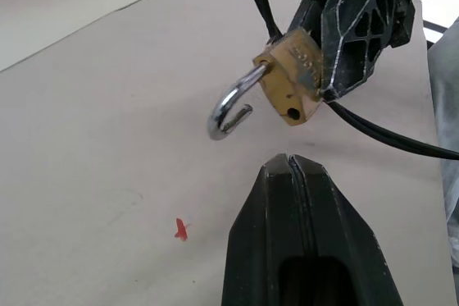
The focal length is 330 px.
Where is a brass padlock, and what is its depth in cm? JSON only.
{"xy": [290, 83], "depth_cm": 9.4}
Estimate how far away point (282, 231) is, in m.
0.063
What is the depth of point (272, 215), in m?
0.067
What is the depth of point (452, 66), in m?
0.631
